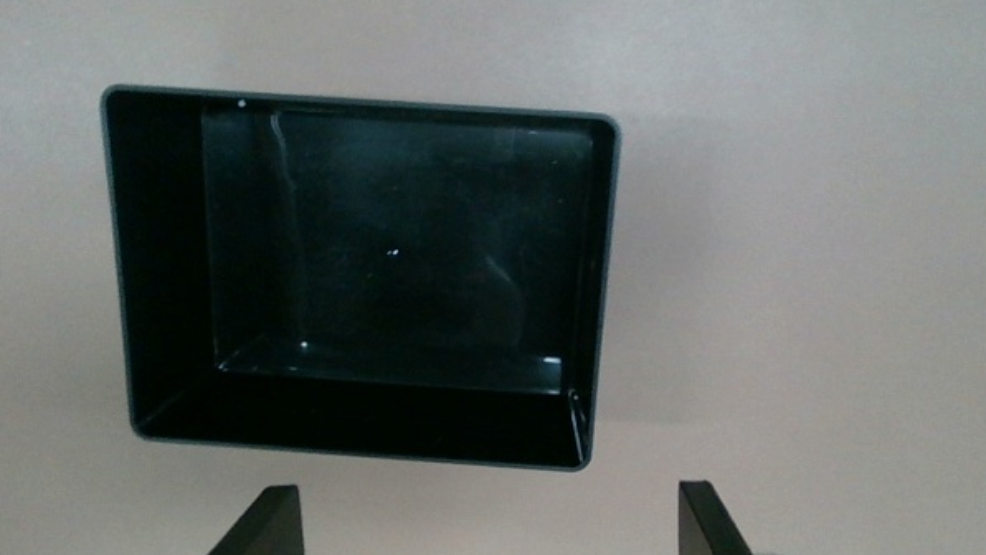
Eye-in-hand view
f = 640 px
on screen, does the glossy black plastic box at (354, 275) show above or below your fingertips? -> above
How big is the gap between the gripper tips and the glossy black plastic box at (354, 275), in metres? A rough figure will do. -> 0.38
